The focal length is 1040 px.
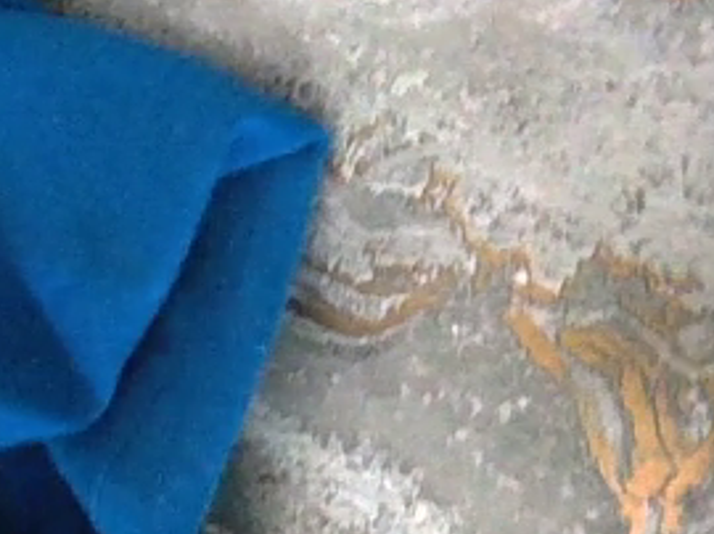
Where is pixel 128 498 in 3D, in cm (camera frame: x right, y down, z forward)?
(-3.1, 3.2, 13.8)

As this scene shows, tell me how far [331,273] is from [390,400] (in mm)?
18

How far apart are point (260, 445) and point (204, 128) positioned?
0.049 metres

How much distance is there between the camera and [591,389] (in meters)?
0.124

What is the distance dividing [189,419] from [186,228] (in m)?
0.026

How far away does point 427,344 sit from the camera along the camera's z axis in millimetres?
134

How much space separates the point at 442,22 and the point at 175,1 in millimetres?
40

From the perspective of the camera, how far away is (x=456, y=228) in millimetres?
128

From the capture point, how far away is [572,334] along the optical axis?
12.4 cm

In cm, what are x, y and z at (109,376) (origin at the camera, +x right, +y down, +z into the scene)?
(-3.3, 1.5, 13.6)

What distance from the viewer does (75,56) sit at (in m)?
0.134

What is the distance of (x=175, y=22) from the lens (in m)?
0.143

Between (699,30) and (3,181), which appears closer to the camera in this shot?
(699,30)

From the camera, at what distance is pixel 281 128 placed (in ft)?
0.429

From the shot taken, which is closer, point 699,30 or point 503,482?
point 699,30

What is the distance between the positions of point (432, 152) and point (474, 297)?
0.018 m

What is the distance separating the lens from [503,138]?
0.123m

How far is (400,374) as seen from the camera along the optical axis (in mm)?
137

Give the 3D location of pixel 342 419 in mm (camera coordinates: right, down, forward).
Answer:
(-2, 21, 143)

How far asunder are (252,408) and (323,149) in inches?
1.63

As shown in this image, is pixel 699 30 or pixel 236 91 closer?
pixel 699 30
